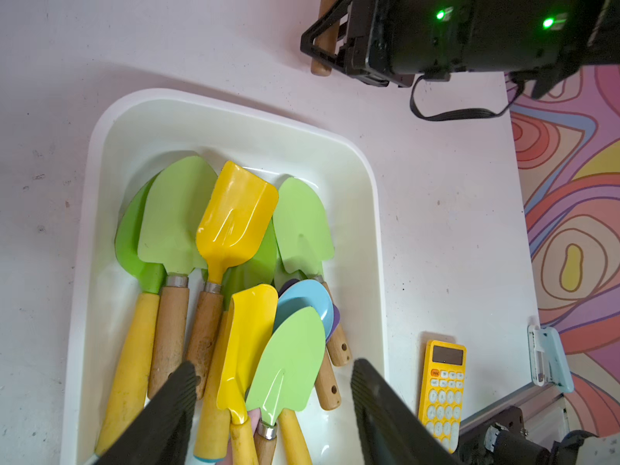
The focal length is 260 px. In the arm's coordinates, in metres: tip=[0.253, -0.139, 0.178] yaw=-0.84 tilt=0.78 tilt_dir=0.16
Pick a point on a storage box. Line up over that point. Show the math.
Storage box: pixel (157, 123)
Where the gripper would land: (194, 319)
Gap right in the image ≈ -0.040 m
Gap up in the image ≈ 0.143 m
Image right, in the arm's axes = (cos(yaw), sin(yaw)) = (cos(-0.84), sin(-0.84)) = (0.667, -0.745)
Image up, in the arm's axes = (-sin(yaw), cos(yaw)) = (0.745, 0.667)
Move = gap right × image right + gap up × image up = -0.040 × (0.667, -0.745) + 0.143 × (0.745, 0.667) = (0.080, 0.125) m
Goal = tip + move = (0.253, -0.139) + (0.080, 0.125) = (0.333, -0.014) m
Length of the move = √(0.080² + 0.125²) = 0.148 m
Lined up already (within 0.02 m)? 0.148 ≥ 0.02, so no
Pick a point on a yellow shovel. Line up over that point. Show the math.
Yellow shovel: pixel (253, 309)
Where the gripper would land: (194, 319)
Gap right in the image ≈ 0.043 m
Gap up in the image ≈ 0.009 m
Image right, in the arm's axes = (cos(yaw), sin(yaw)) = (cos(-0.84), sin(-0.84)) = (0.667, -0.745)
Image up, in the arm's axes = (-sin(yaw), cos(yaw)) = (0.745, 0.667)
Move = gap right × image right + gap up × image up = 0.043 × (0.667, -0.745) + 0.009 × (0.745, 0.667) = (0.035, -0.026) m
Goal = tip + move = (0.253, -0.139) + (0.035, -0.026) = (0.288, -0.165) m
Length of the move = √(0.035² + (-0.026)²) = 0.044 m
Lined up already (within 0.02 m)? 0.044 ≥ 0.02, so no
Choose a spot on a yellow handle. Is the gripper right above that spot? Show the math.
Yellow handle: pixel (126, 401)
Where the gripper would land: (194, 319)
Gap right in the image ≈ -0.046 m
Gap up in the image ≈ -0.044 m
Image right, in the arm's axes = (cos(yaw), sin(yaw)) = (cos(-0.84), sin(-0.84)) = (0.667, -0.745)
Image up, in the arm's axes = (-sin(yaw), cos(yaw)) = (0.745, 0.667)
Move = gap right × image right + gap up × image up = -0.046 × (0.667, -0.745) + (-0.044) × (0.745, 0.667) = (-0.063, 0.005) m
Goal = tip + move = (0.253, -0.139) + (-0.063, 0.005) = (0.190, -0.134) m
Length of the move = √((-0.063)² + 0.005²) = 0.063 m
Lined up (within 0.02 m)? 0.063 ≥ 0.02, so no
